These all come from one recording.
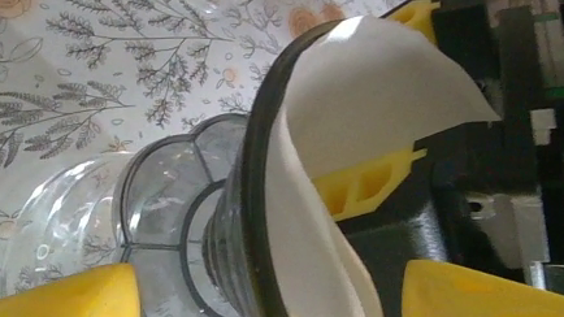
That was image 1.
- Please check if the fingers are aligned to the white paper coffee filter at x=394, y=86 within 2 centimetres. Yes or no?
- No.
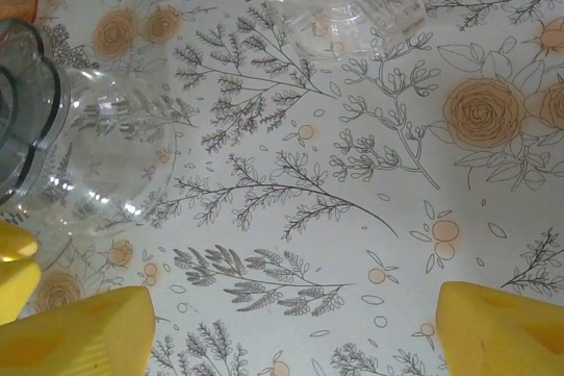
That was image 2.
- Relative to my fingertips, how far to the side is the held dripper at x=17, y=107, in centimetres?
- 11.2 centimetres left.
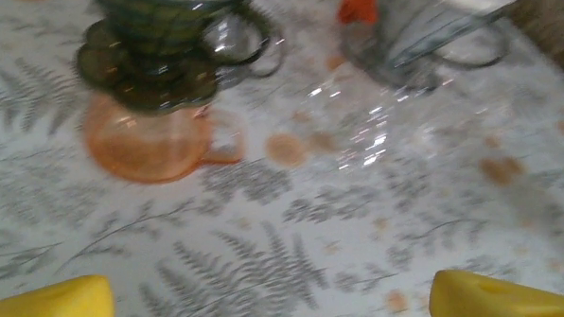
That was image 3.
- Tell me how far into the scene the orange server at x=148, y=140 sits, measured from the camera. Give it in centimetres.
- 31.8 centimetres.
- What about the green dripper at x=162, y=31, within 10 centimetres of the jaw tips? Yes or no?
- No.
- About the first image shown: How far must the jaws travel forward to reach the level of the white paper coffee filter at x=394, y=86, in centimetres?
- 6.4 centimetres.
